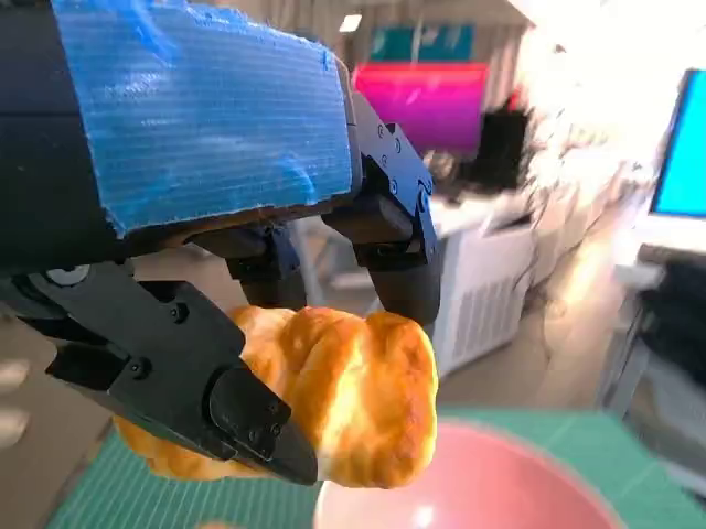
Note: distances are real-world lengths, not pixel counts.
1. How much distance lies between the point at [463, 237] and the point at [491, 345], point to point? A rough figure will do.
roughly 69cm
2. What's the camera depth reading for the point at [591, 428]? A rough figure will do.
Around 51cm.
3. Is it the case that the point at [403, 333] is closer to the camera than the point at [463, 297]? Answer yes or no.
Yes.
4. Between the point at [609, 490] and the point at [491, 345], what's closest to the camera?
That would be the point at [609, 490].
